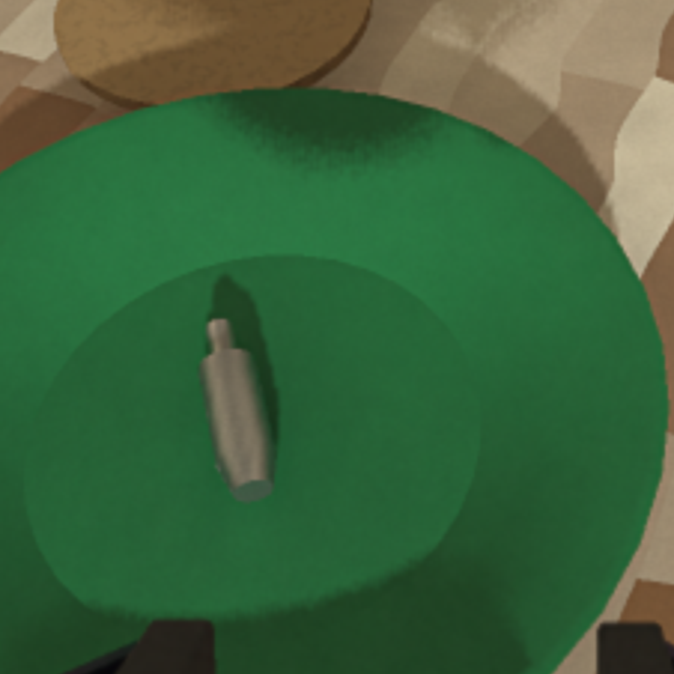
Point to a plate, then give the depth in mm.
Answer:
[96,484], 229 mm

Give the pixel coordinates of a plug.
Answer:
[237,416]

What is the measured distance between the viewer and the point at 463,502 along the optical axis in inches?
8.50

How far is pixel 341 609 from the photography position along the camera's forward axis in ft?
0.679

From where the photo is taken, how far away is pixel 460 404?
22.9cm

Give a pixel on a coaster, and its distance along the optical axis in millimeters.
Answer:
(213, 7), 313 millimeters

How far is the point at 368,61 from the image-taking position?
299 millimetres

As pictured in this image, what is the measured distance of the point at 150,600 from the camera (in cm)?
21.3

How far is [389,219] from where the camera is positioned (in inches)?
9.95
